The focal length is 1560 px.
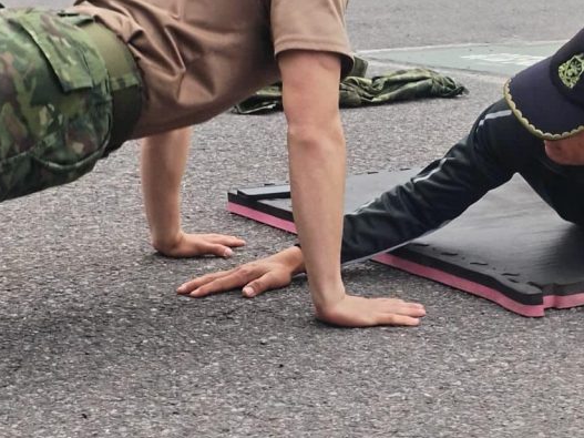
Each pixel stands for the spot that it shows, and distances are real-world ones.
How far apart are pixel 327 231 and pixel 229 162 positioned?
198 cm

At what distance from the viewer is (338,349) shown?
3.02m

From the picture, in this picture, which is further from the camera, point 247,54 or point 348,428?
point 247,54

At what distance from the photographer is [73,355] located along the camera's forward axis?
120 inches

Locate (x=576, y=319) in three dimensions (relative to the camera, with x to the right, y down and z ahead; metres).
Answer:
(0.58, 0.21, 3.18)

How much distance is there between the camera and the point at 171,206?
3.73 m

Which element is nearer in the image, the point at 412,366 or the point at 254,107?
the point at 412,366

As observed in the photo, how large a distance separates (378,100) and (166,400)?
11.0ft

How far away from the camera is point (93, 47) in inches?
119

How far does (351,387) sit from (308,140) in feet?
1.65

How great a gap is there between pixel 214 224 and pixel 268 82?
0.89 meters

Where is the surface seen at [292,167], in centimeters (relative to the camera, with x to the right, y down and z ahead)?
(0, -10, 304)

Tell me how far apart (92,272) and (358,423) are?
3.96 ft

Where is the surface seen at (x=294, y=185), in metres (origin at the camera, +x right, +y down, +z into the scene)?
(0.00, -0.06, 3.04)

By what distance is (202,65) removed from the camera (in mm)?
3156

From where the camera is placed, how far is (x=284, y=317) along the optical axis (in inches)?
127

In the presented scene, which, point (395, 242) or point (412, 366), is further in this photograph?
point (395, 242)

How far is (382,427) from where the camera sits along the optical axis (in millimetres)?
2608

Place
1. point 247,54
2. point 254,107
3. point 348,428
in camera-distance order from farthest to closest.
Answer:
point 254,107 > point 247,54 > point 348,428

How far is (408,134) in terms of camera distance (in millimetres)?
5376

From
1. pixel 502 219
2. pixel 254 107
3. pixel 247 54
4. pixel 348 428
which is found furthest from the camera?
pixel 254 107

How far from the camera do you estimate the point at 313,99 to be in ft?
9.91

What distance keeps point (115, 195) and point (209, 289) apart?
1192mm
